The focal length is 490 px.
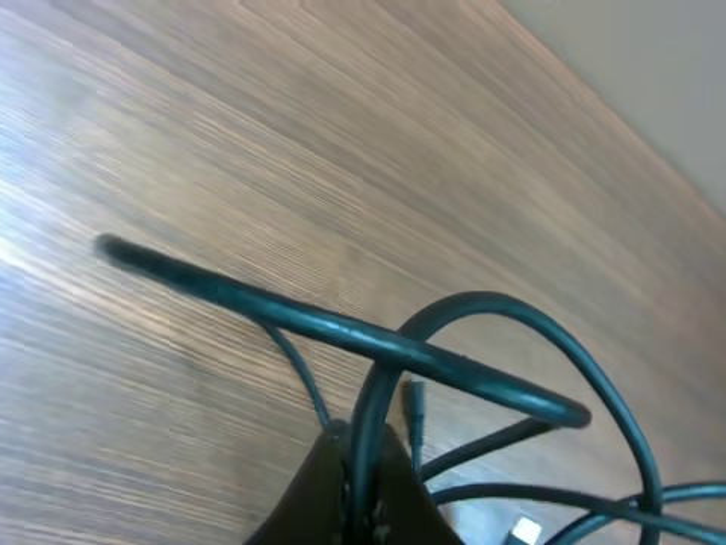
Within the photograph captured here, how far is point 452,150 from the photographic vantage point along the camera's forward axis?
366 mm

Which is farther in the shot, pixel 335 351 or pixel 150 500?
pixel 335 351

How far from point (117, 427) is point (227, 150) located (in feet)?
0.51

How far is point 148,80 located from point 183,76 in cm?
1.9

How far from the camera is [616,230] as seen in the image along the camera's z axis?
0.45m

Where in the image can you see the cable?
(378, 409)

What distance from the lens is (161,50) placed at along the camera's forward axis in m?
0.27

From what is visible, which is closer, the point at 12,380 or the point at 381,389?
the point at 381,389

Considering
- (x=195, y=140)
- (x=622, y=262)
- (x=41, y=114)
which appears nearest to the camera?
(x=41, y=114)

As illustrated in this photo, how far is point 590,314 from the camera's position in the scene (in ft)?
1.34

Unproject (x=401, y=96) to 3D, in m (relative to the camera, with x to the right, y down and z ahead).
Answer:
(0.028, -0.127, 0.352)

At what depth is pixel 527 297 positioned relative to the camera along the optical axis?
376 mm

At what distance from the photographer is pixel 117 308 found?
0.23m

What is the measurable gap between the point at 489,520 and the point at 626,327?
0.22m

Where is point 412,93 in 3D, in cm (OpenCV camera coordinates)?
(3.6, -13.1, 35.8)

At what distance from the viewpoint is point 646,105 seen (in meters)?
0.48

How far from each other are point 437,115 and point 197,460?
0.921 feet

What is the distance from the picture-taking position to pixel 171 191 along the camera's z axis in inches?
10.18
